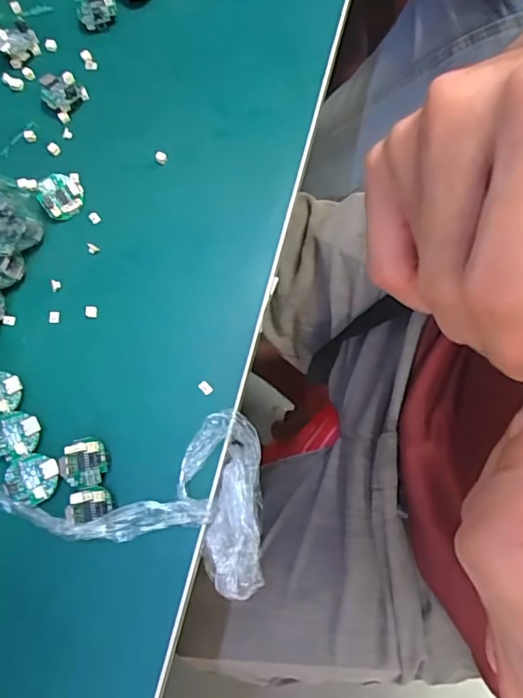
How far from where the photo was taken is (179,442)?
10.47 inches

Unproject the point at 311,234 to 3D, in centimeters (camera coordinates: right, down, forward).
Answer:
(4.4, -10.2, 46.5)

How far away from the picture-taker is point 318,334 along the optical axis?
496mm

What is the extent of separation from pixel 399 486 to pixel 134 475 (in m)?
0.20

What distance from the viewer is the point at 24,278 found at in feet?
0.94

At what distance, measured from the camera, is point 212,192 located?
0.30 m

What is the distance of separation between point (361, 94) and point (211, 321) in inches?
16.68

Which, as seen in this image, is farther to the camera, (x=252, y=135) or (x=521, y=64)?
(x=252, y=135)

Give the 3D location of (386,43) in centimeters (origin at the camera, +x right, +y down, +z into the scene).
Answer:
(14.4, -35.4, 60.5)

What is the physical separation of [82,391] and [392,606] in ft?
0.86

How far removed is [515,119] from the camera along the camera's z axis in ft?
0.40

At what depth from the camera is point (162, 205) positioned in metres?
0.30

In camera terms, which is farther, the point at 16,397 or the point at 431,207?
the point at 16,397

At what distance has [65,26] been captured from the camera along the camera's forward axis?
325 mm

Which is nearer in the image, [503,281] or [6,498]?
[503,281]

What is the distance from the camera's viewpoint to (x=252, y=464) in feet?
0.87

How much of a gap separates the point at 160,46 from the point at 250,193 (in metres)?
0.11

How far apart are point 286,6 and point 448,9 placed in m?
0.32

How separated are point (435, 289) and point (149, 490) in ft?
0.57

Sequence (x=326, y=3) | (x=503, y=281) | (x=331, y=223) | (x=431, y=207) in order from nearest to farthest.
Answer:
(x=503, y=281) → (x=431, y=207) → (x=326, y=3) → (x=331, y=223)

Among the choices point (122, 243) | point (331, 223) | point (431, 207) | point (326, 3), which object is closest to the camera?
point (431, 207)

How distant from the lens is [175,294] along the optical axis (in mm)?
288

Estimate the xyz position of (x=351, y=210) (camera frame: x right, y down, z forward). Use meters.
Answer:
(0.079, -0.123, 0.461)
